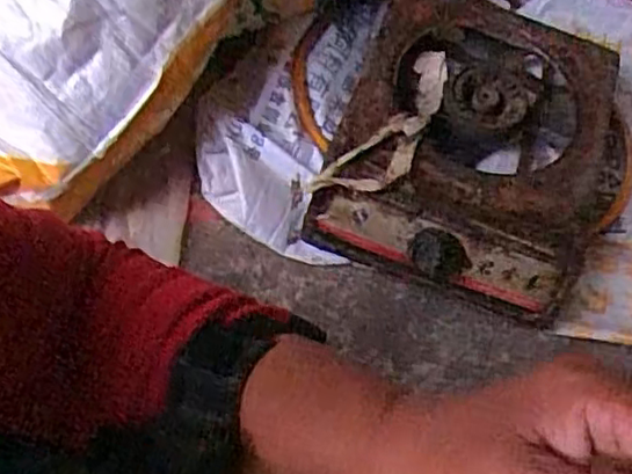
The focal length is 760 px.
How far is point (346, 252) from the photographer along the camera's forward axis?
838 millimetres

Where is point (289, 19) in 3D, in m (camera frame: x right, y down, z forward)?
(-0.033, -0.270, 0.935)

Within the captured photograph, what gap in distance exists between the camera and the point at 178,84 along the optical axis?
79.0 centimetres

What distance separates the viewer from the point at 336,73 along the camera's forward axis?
97.5cm

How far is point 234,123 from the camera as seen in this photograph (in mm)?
875

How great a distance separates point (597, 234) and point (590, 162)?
0.125 meters

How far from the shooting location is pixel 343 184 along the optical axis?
31.24 inches

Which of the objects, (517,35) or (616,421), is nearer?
(616,421)

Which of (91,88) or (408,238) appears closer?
(91,88)

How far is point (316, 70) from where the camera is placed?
3.199 feet

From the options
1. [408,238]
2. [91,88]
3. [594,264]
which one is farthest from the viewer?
[594,264]

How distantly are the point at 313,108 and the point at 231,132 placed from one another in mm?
122

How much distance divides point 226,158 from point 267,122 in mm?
79

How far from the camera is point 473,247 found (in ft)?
2.610

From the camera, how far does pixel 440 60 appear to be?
0.919 m

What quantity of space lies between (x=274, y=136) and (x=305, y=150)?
4.2cm

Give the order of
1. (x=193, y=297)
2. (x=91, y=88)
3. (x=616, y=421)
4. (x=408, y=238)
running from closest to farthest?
(x=616, y=421) → (x=193, y=297) → (x=91, y=88) → (x=408, y=238)

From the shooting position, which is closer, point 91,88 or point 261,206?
point 91,88

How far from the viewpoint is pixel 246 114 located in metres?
0.956

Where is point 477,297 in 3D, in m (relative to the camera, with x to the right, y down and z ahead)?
(0.176, 0.066, 0.821)

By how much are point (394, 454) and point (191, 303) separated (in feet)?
0.442

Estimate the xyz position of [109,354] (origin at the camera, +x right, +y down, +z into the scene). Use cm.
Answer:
(-9.8, 5.6, 36.8)
